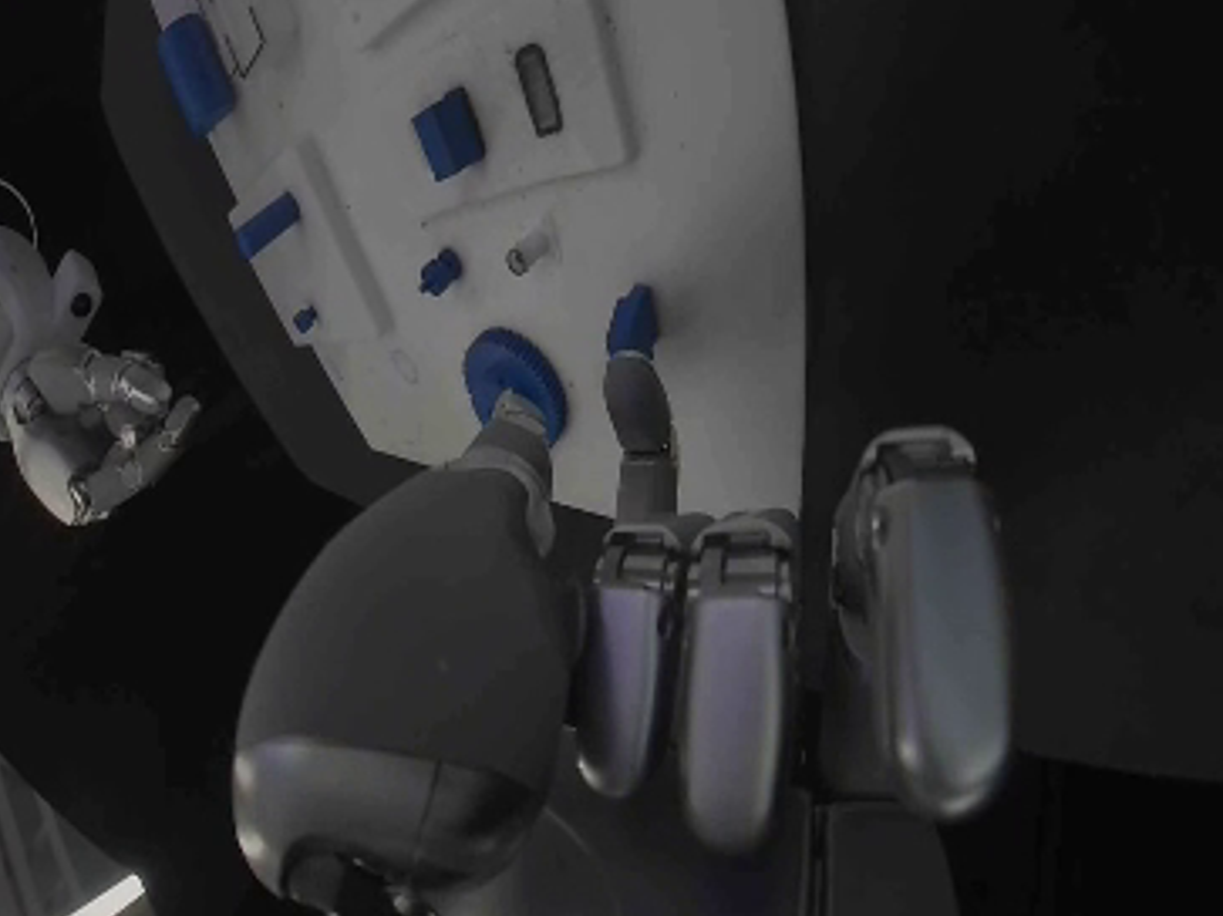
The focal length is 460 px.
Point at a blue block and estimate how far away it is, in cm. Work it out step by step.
Location: (453, 139)
Edge pixels: (438, 103), (463, 166)
Size in the image = sqrt((463 - 438)**2 + (166 - 103)**2) = 68 px
Actual size ~ 2.0 cm
Distance = focal length * actual size / size in the image = 460 * 2.0 / 68 = 13.5 cm
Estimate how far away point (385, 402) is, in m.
0.348
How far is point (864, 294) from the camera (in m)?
0.126
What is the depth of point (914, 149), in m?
0.093
